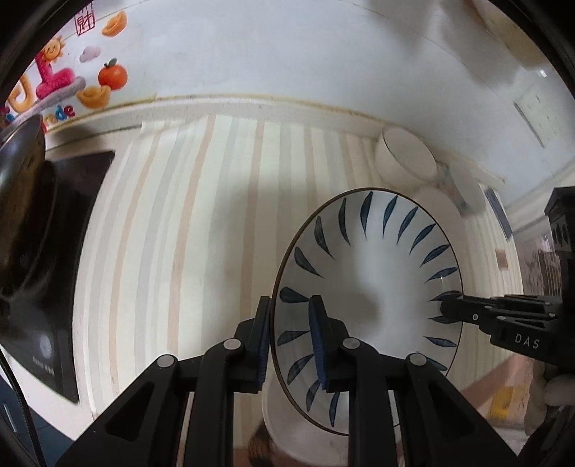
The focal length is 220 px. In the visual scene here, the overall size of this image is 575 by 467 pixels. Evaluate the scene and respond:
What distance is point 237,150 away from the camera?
290 mm

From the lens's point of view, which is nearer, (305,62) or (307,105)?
(305,62)

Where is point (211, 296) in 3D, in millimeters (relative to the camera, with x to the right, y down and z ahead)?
(-82, 55, 223)

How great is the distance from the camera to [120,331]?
18.5 cm

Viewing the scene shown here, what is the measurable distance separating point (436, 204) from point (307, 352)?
279mm

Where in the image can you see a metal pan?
[22,158]

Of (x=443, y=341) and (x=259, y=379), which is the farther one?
(x=443, y=341)

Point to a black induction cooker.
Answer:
(61, 273)

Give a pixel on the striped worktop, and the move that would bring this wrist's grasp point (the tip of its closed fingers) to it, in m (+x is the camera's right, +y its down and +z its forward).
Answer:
[201, 223], offset (-0.102, -0.061, 0.117)

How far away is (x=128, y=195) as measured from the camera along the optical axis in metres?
0.24

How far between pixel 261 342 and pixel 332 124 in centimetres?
35.9

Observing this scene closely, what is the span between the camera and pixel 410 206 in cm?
15.0

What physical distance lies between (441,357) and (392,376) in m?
0.13

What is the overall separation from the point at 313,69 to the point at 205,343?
14.75 inches

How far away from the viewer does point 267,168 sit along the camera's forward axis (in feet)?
0.95

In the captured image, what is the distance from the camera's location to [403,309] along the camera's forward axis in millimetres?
155

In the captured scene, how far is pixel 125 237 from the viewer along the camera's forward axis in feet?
0.73

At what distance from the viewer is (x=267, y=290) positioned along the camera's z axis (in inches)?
9.32

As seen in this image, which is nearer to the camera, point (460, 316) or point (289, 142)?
point (460, 316)

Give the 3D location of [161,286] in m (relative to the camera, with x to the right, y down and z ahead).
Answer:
(-0.141, 0.046, 0.214)
